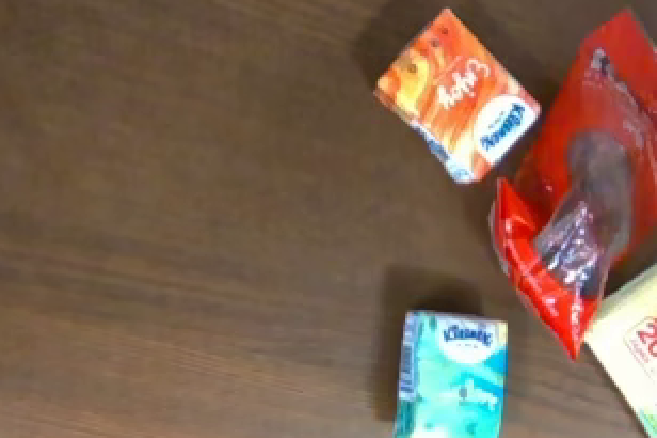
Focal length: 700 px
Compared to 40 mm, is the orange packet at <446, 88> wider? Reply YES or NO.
YES.

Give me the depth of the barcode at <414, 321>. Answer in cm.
~37.0 cm.

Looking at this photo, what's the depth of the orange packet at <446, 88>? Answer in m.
~0.350 m.

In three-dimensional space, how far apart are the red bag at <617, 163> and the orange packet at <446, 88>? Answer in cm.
~10.1 cm.

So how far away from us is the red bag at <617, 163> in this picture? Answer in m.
~0.366 m.

